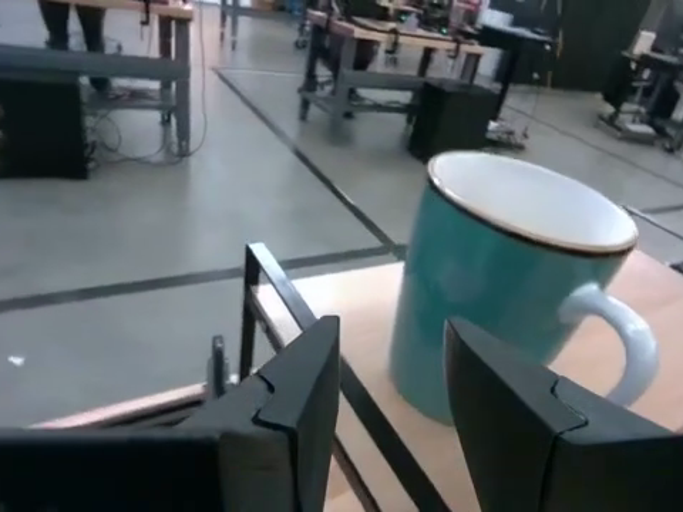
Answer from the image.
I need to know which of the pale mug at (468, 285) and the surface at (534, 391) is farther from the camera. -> the pale mug at (468, 285)
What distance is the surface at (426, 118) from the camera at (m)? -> around 3.877 metres
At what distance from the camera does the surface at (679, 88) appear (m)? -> around 5.461 metres
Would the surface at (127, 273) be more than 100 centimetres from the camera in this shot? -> yes
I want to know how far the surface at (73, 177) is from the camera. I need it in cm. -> around 263.8 centimetres
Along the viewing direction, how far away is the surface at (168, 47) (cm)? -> around 285.9 centimetres
